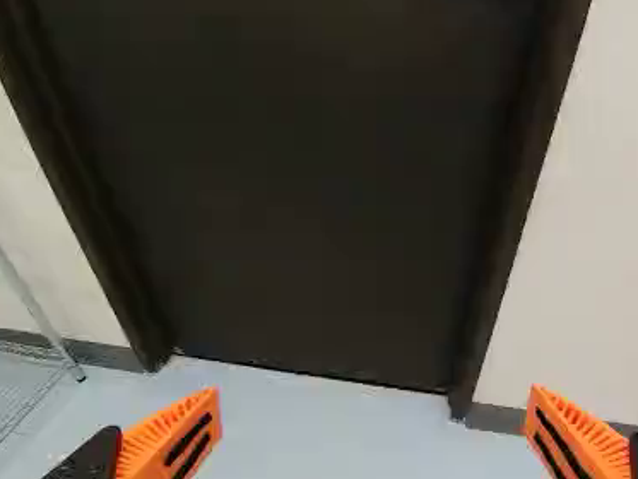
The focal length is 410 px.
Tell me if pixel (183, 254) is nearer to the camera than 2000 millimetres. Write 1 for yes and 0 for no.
1
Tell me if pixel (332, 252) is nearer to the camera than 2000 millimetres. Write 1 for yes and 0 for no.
1
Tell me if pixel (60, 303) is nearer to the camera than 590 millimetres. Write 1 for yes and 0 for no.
0
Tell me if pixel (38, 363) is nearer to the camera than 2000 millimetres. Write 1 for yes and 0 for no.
1
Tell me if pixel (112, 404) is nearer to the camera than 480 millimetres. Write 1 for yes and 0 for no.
0
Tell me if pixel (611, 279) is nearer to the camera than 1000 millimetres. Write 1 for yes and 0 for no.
1
